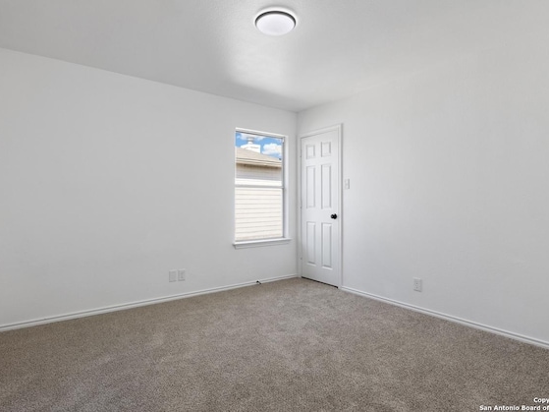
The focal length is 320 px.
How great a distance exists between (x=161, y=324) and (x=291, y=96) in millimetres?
3035

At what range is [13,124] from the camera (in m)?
2.80

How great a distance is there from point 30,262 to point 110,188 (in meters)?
0.97

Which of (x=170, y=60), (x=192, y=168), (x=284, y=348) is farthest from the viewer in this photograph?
(x=192, y=168)

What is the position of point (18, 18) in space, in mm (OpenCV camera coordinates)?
(-1902, -1391, 2316)

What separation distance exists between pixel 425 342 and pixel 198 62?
322 cm

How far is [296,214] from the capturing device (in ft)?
15.8

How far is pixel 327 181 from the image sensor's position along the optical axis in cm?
433

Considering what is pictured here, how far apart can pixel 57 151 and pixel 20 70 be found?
0.76 m

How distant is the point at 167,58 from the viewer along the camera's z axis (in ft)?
9.78

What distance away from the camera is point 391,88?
3.57 m

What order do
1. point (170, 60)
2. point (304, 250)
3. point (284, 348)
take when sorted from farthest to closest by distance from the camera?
point (304, 250)
point (170, 60)
point (284, 348)

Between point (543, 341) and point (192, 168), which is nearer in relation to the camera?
point (543, 341)

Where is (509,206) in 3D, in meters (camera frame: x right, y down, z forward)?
(1.97, 0.01, 2.67)

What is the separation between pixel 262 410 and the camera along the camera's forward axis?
172cm

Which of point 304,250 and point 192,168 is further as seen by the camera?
point 304,250

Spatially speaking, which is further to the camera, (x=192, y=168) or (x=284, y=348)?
(x=192, y=168)

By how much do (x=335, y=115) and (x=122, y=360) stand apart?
358cm

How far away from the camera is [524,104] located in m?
2.58

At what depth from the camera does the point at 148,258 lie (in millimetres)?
3523

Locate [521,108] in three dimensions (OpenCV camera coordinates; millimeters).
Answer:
(2022, -795, 2599)

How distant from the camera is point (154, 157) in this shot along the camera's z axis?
3.56 metres

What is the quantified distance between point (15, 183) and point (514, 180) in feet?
14.2
